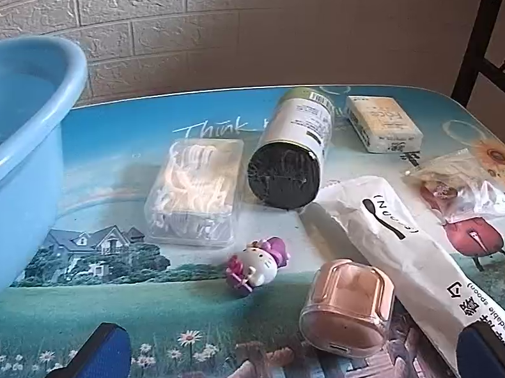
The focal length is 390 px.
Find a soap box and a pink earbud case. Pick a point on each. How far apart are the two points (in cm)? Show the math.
Soap box: at (384, 122), depth ≈ 31.1 cm
Pink earbud case: at (346, 309), depth ≈ 16.8 cm
Gap in the image plane ≈ 12.7 cm
Depth gap = 31.1 - 16.8 = 14.3 cm
Total distance = √(gap in the image plane² + depth gap²) = √(12.7² + 14.3²) = 19.1 cm
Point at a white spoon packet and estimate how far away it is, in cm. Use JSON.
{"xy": [429, 271], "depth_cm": 19.8}
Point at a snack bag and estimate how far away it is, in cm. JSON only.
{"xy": [460, 188], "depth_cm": 27.0}
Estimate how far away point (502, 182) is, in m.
0.306
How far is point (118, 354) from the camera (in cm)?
9.7
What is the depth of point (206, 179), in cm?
23.6
